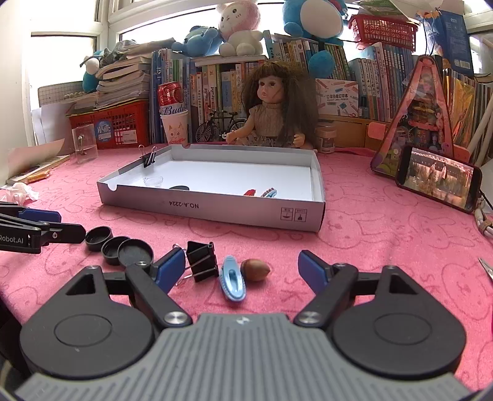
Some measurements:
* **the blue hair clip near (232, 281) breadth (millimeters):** 18
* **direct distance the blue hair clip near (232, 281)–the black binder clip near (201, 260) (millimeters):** 29
